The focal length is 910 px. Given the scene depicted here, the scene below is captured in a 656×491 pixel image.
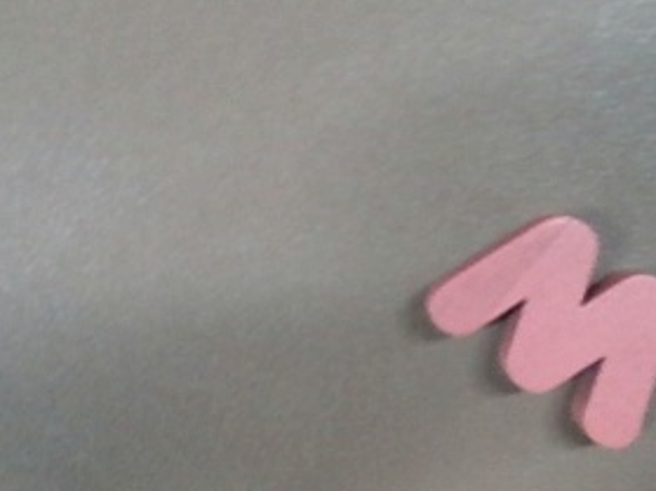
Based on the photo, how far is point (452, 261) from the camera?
138 millimetres

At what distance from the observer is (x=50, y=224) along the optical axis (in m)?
0.141

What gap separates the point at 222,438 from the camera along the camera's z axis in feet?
0.462

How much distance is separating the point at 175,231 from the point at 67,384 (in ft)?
0.098

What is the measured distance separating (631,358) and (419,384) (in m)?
0.031

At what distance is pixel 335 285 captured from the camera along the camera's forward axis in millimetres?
139

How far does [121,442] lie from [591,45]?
0.307 feet

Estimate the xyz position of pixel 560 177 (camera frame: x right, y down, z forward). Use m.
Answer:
(0.034, -0.010, 0.136)

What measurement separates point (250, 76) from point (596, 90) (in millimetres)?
51

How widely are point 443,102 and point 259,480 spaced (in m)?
0.064

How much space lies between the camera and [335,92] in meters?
0.138

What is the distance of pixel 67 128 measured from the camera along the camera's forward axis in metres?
0.141

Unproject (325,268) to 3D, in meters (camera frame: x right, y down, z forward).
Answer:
(0.000, 0.004, 0.139)

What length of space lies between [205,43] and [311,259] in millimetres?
36

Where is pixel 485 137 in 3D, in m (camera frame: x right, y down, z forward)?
(0.023, -0.016, 0.137)

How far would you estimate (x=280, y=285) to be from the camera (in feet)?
0.458

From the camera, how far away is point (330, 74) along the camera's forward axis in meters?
0.138

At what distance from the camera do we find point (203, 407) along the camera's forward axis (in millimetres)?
141
